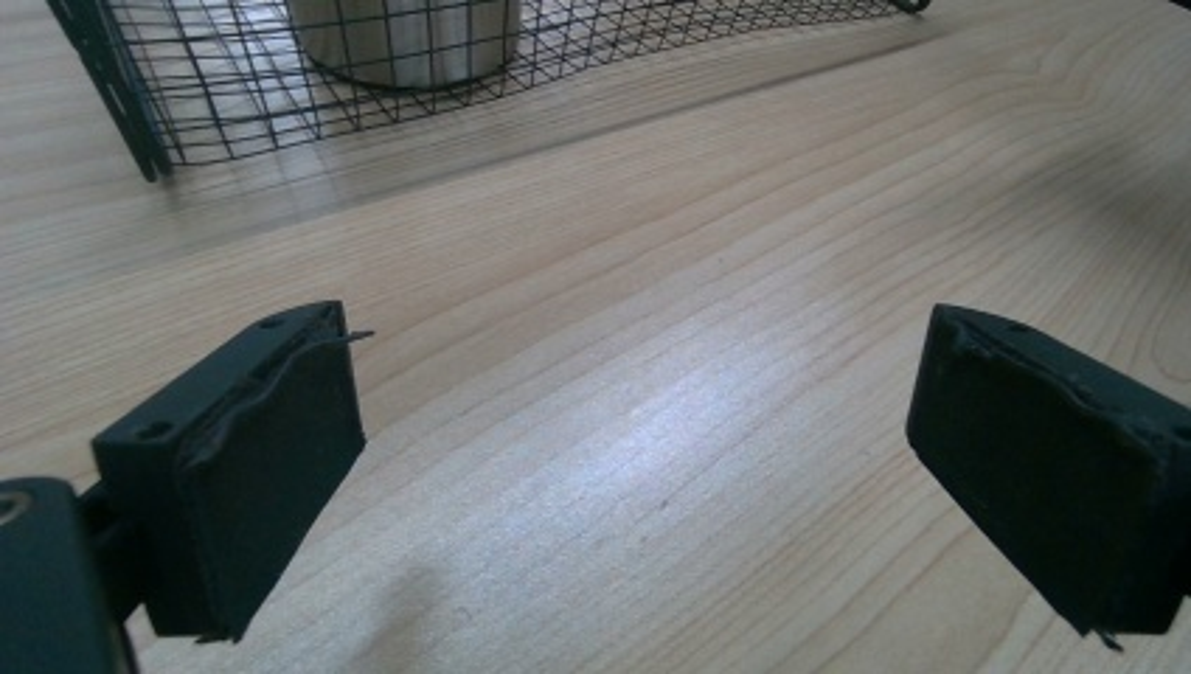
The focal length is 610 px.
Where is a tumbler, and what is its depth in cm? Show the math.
Position in the image: (408, 35)
Edges: (301, 46), (512, 46)
Apparent size = 512 - 301 = 211 px
Real size ≈ 7.7 cm
Depth = focal length × real size / apparent size = 610 × 7.7 / 211 = 22.3 cm
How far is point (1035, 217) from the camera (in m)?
0.227
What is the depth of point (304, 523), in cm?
8.2
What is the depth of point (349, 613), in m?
0.119
